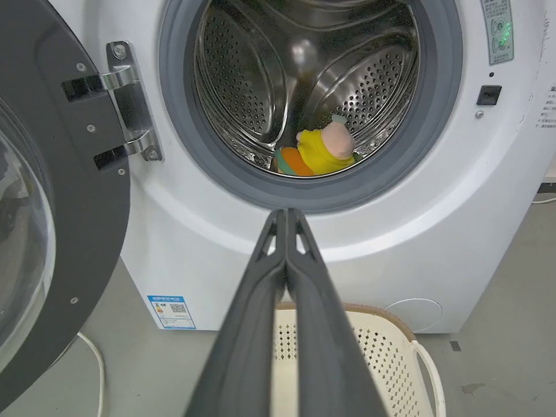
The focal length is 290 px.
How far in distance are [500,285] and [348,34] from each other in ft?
2.253

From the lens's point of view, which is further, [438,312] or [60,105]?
[438,312]

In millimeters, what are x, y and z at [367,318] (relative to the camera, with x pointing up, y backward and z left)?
(-184, -468, -148)

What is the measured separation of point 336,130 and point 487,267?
1.122 ft

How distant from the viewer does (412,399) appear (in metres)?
0.393

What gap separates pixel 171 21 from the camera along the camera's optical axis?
0.288 m

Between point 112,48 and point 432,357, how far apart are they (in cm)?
71.0

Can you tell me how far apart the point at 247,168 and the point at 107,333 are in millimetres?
505

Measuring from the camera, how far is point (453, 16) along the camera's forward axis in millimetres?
260

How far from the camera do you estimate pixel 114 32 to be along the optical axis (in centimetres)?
29.9

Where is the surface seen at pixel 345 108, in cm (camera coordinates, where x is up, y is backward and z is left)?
(24.7, -68.4, -16.5)

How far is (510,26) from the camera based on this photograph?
0.259 metres

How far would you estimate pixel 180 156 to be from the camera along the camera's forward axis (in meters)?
0.383

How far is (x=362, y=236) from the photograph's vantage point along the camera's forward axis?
0.429 m

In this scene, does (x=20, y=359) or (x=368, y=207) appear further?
(x=368, y=207)

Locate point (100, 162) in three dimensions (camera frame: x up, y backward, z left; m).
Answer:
(0.050, -0.313, 0.195)

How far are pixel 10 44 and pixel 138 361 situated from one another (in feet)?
1.892

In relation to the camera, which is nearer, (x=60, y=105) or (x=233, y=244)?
(x=60, y=105)

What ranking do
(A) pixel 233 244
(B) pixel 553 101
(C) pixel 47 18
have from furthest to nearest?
(A) pixel 233 244
(B) pixel 553 101
(C) pixel 47 18

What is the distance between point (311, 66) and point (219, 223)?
0.434 metres

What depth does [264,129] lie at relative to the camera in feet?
2.332

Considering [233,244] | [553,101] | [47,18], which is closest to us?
[47,18]

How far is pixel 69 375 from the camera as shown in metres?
0.567
